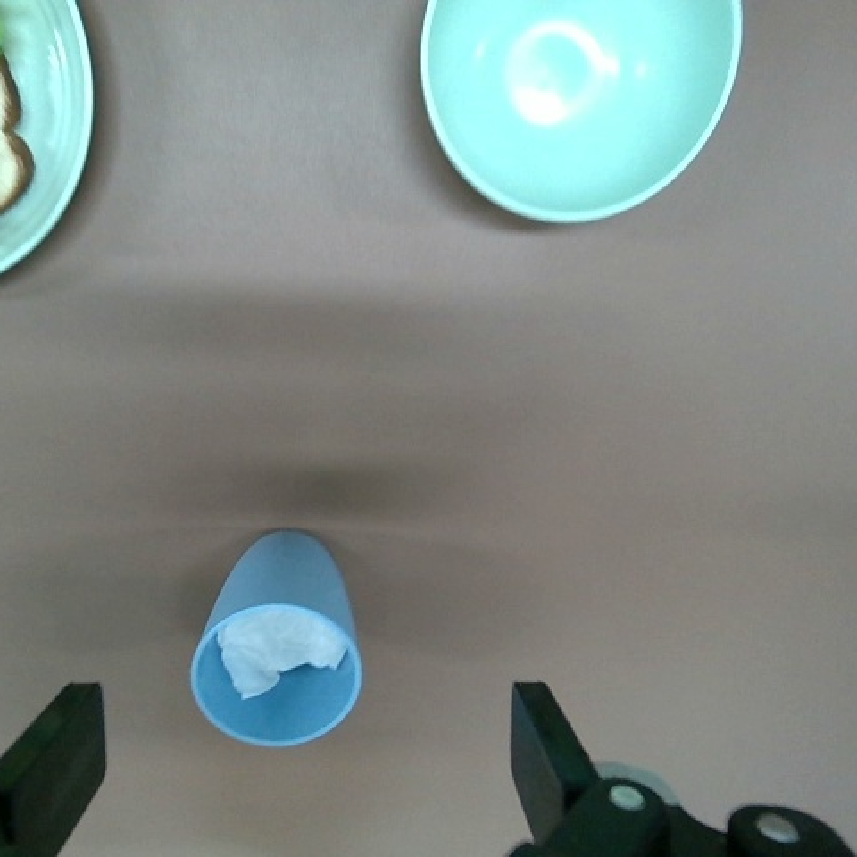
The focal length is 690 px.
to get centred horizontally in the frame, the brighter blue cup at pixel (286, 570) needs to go right.
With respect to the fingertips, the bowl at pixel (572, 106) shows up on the right side of the frame.
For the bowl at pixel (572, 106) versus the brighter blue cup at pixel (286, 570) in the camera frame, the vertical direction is up.
